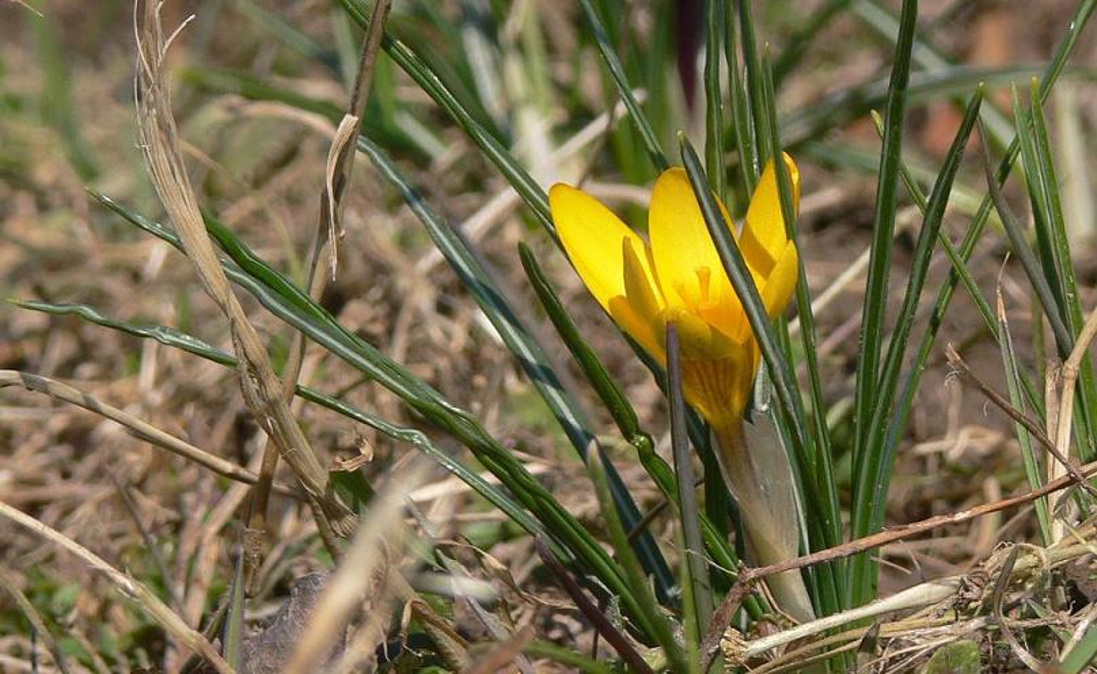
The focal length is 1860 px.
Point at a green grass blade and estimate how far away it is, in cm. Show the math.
Pixel: (409, 393)
Opposite edges: (99, 197), (637, 601)
Size in the image = √((637 - 99)² + (601 - 197)²) = 673 px
True size ≈ 10.0 cm
Distance from the camera = focal length · true size / size in the image = 1860 · 10.0 / 673 = 27.6 cm
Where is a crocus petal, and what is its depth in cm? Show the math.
Pixel: (683, 245)
Opposite edges: (664, 171), (698, 307)
Size in the image = √((698 - 664)² + (307 - 171)²) = 140 px
True size ≈ 2.0 cm
Distance from the camera = focal length · true size / size in the image = 1860 · 2.0 / 140 = 26.6 cm
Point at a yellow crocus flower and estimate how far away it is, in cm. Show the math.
Pixel: (703, 330)
Opposite edges: (655, 188), (809, 616)
Size in the image = √((809 - 655)² + (616 - 188)²) = 455 px
True size ≈ 6.4 cm
Distance from the camera = focal length · true size / size in the image = 1860 · 6.4 / 455 = 26.2 cm
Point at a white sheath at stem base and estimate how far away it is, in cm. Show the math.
Pixel: (765, 504)
Opposite edges: (737, 420), (800, 621)
Size in the image = √((800 - 737)² + (621 - 420)²) = 211 px
True size ≈ 3.0 cm
Distance from the camera = focal length · true size / size in the image = 1860 · 3.0 / 211 = 26.4 cm
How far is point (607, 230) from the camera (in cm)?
26.4
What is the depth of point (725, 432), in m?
0.261
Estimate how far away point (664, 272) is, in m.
0.263
